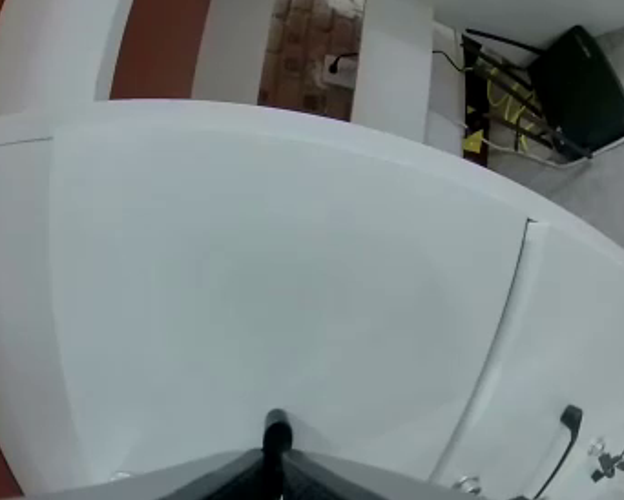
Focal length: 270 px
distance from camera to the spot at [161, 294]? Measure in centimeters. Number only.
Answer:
9
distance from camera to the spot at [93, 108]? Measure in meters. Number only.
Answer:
0.08
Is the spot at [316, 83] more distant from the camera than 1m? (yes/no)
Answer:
no
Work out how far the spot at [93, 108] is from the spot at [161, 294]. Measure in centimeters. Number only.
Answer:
7
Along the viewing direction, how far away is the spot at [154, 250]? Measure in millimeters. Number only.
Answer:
86
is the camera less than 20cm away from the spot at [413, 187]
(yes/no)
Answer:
yes
